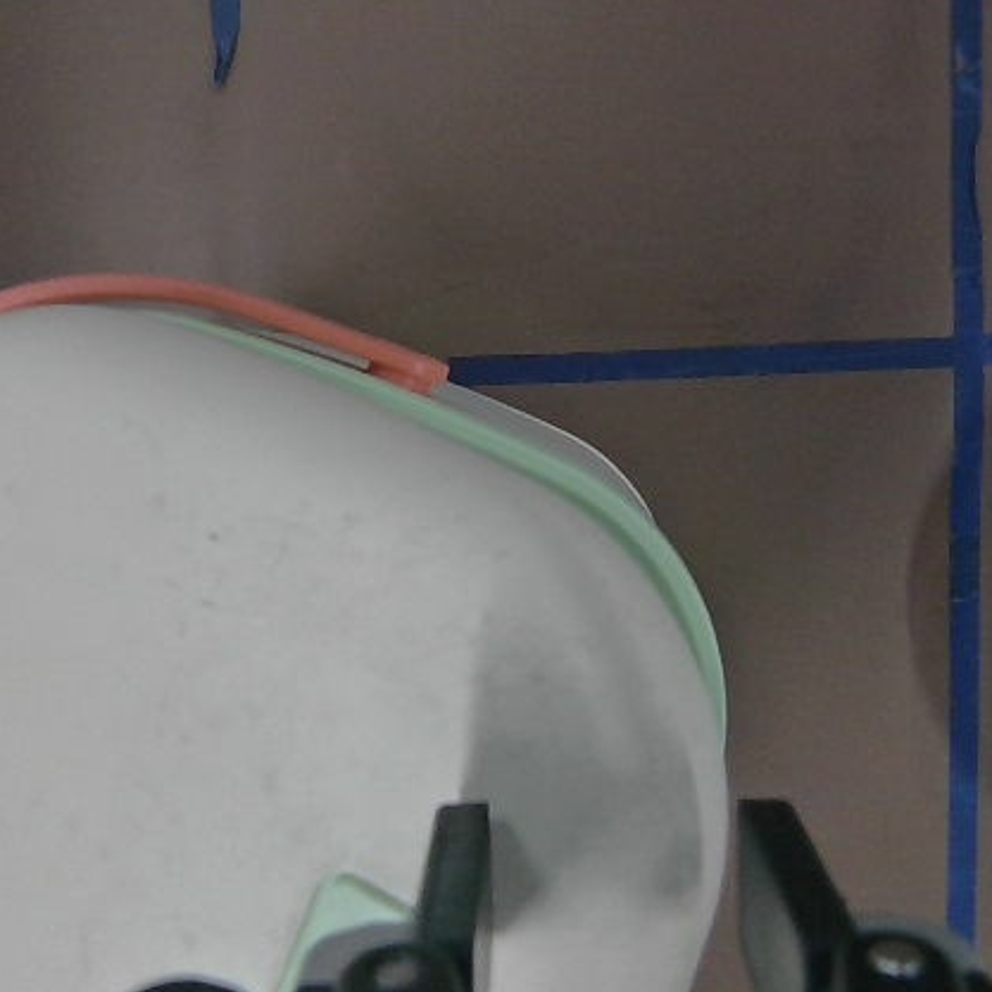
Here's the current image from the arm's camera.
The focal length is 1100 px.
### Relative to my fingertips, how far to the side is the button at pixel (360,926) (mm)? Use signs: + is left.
+39

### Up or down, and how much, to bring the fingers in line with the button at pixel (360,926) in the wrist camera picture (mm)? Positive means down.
+14

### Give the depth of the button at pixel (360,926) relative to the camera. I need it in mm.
172

